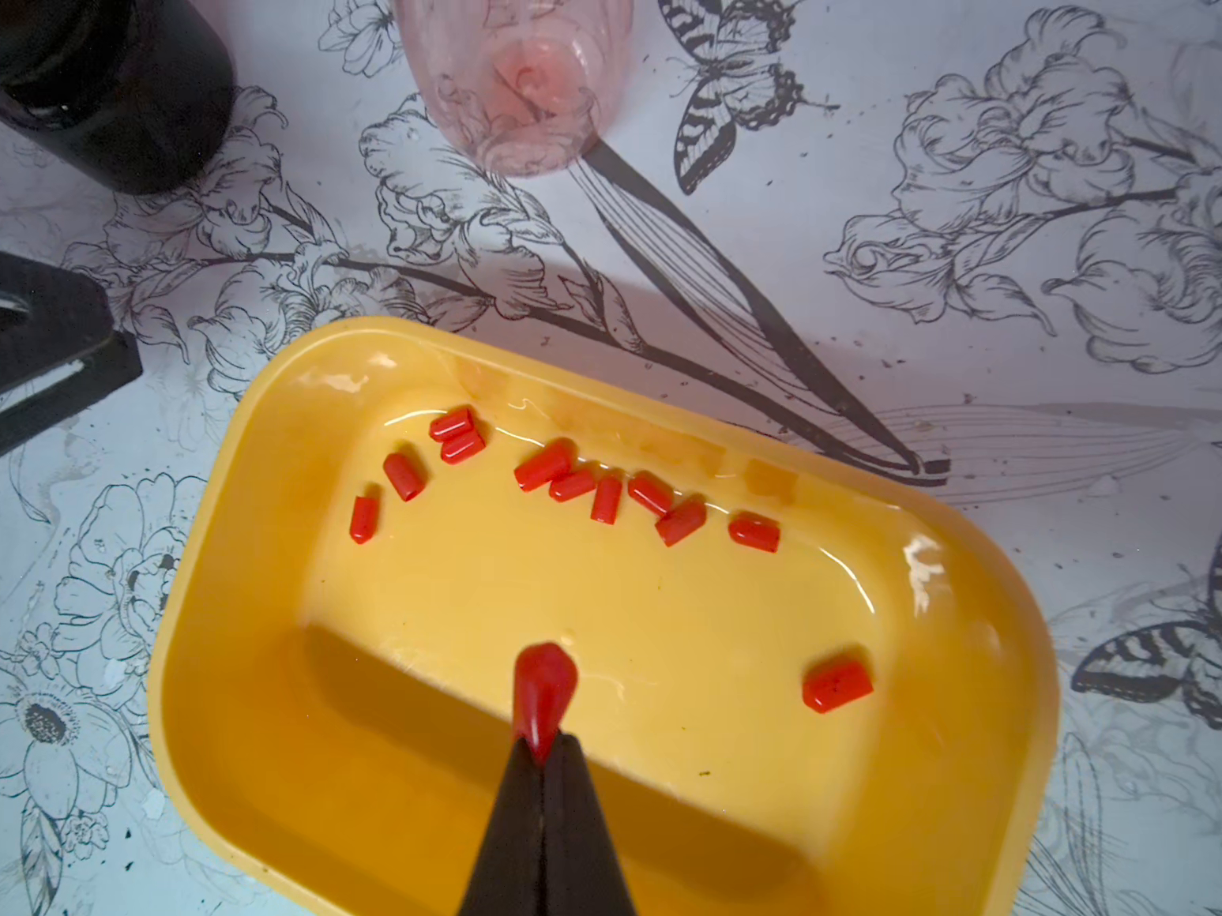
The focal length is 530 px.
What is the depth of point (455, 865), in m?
0.181
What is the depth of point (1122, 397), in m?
0.194
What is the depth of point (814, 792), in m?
0.196
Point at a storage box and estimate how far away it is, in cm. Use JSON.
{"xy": [208, 575], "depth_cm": 17.7}
